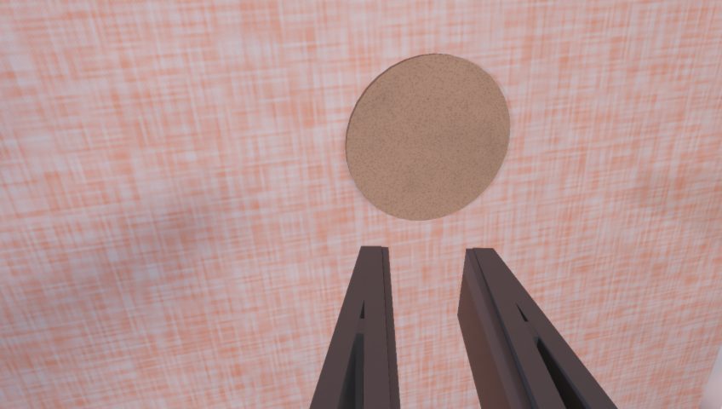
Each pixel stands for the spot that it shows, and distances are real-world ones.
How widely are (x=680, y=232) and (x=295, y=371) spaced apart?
28.4cm

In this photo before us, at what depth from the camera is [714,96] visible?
291 mm

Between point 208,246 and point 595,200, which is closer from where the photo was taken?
point 208,246

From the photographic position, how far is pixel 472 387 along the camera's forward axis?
35.2cm

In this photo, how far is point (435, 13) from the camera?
9.31 inches

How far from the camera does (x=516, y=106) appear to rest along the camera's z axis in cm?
26.6

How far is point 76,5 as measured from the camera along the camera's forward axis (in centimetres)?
20.4

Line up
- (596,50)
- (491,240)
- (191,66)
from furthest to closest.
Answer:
(491,240), (596,50), (191,66)

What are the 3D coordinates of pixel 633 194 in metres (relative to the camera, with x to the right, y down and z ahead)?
(0.179, -0.006, 0.309)

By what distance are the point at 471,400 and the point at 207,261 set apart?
0.742 feet

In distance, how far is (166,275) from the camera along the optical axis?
0.26 meters

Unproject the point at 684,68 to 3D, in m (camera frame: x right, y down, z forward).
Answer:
(0.192, -0.081, 0.278)

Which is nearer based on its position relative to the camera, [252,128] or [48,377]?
[252,128]

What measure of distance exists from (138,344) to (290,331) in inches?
3.53

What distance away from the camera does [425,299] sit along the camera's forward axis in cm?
30.9

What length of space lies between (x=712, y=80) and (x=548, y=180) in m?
0.12

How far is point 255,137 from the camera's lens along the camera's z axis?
0.24 m

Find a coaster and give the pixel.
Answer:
(427, 136)
